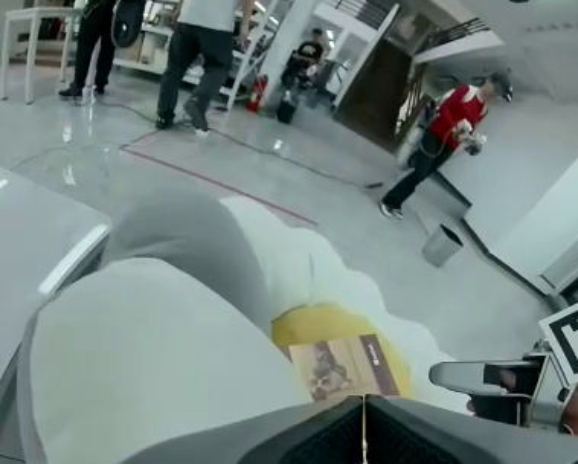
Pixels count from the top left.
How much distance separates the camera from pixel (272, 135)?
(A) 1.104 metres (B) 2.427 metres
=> (B) 2.427 metres
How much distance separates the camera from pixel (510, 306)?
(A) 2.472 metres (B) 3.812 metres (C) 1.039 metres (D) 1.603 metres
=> (D) 1.603 metres
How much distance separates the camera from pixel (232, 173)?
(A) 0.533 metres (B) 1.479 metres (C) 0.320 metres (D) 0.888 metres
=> (B) 1.479 metres
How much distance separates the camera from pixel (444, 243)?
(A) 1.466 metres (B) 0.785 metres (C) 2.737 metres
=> (A) 1.466 metres
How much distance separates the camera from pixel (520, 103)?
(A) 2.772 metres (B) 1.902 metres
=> (A) 2.772 metres
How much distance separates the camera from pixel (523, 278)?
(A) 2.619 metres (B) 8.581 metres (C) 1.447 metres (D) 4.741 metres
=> (A) 2.619 metres
